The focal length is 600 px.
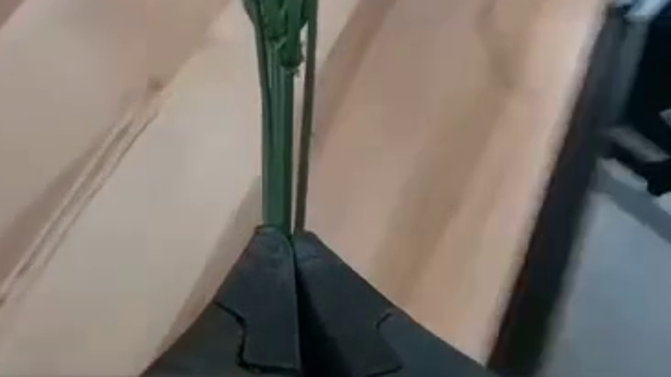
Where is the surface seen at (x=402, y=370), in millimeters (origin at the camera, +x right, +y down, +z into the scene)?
(6, 18, 63)

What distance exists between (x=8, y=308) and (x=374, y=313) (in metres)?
0.115

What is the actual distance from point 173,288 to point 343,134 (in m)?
0.078

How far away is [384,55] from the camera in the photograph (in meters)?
0.222

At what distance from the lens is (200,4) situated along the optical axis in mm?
192

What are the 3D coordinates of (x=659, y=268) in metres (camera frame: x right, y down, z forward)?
(0.800, 0.197, 1.644)

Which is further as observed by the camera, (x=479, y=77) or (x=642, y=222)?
(x=642, y=222)

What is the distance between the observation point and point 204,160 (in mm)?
180

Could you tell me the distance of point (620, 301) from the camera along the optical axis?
5.093 ft

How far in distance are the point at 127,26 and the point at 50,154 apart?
0.160 feet

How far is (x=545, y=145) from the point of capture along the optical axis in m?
0.247

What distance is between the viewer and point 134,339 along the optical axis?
0.521 feet

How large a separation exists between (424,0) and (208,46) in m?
0.094

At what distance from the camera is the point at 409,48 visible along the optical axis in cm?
22.8

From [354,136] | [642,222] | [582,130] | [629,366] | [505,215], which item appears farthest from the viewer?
[642,222]

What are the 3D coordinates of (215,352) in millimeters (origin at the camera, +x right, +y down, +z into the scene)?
(-13, 17, 63)

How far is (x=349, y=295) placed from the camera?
0.081m

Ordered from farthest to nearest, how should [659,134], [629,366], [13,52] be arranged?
[629,366]
[659,134]
[13,52]

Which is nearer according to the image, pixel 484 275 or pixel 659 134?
pixel 484 275

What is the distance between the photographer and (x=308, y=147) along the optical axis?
19.5 cm

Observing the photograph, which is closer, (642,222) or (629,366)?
(629,366)

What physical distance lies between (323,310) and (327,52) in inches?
5.83

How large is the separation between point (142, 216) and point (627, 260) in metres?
1.635
